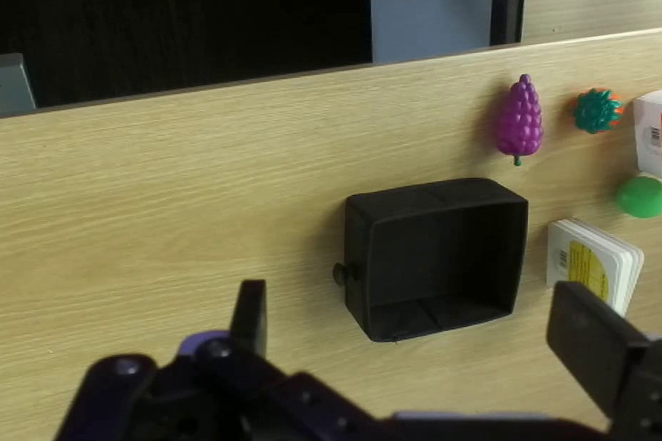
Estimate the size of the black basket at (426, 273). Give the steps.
Physical span ≈ 19.8 cm
Edge pixels: (334, 274), (524, 244)
Apparent span = sqrt((524 - 334)^2 + (274 - 244)^2) = 192 px
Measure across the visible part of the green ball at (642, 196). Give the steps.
Physical span ≈ 4.7 cm
Edge pixels: (642, 176), (642, 217)
Apparent span = 217 - 176 = 41 px
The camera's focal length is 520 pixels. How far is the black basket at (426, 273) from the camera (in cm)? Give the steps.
Depth = focal length * physical span / apparent span = 520 * 19.8 / 192 = 53.6 cm
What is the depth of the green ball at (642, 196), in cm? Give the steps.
Depth = focal length * physical span / apparent span = 520 * 4.7 / 41 = 59.6 cm
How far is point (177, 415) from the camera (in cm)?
11.1
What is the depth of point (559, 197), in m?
0.600
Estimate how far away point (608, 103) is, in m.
0.518
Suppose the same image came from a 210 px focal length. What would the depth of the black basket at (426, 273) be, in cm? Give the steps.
Depth = focal length * physical span / apparent span = 210 * 19.8 / 192 = 21.7 cm
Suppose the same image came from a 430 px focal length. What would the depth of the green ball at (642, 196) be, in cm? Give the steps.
Depth = focal length * physical span / apparent span = 430 * 4.7 / 41 = 49.3 cm
